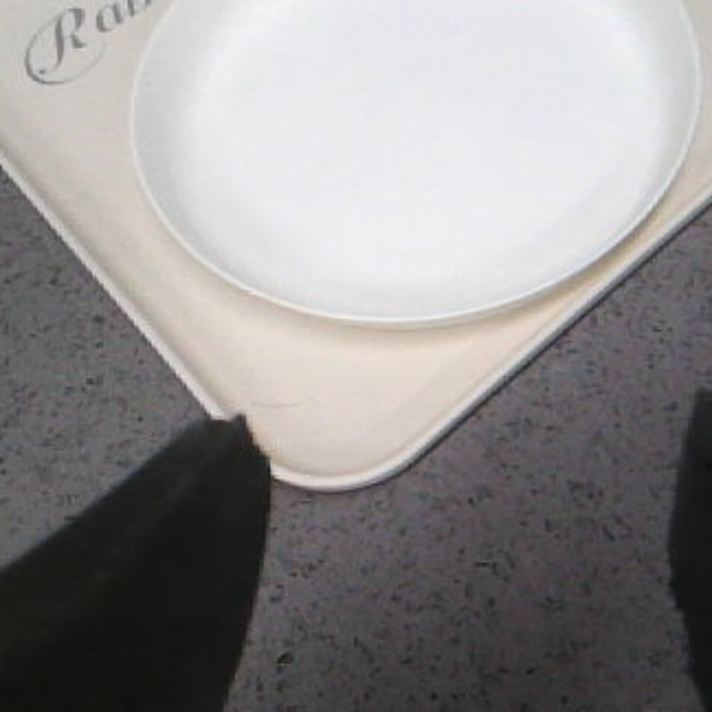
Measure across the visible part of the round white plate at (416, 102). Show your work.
True size ≈ 18.2 cm
Edges: (135, 104), (697, 104)
Size in the image = 697 - 135 = 562 px
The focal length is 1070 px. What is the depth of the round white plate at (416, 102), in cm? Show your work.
Depth = focal length * true size / size in the image = 1070 * 18.2 / 562 = 34.7 cm
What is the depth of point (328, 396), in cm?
31.1
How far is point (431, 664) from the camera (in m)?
0.272
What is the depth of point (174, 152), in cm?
35.2
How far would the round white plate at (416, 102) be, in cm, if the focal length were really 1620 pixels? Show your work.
Depth = focal length * true size / size in the image = 1620 * 18.2 / 562 = 52.5 cm
